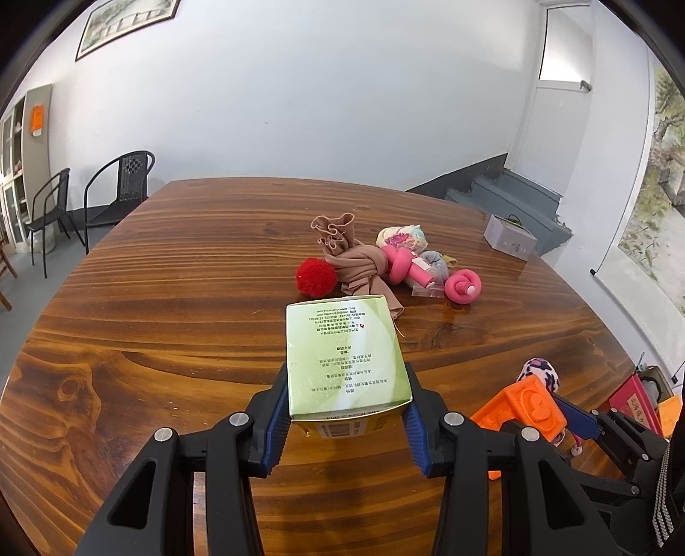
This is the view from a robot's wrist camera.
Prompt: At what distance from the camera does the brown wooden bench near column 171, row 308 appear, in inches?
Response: 8.7

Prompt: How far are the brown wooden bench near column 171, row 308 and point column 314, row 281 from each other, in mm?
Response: 150

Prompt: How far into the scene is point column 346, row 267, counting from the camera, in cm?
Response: 27.1

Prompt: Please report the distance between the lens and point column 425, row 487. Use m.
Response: 0.137

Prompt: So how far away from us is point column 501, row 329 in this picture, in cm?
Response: 28.4

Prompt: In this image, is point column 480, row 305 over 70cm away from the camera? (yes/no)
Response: no

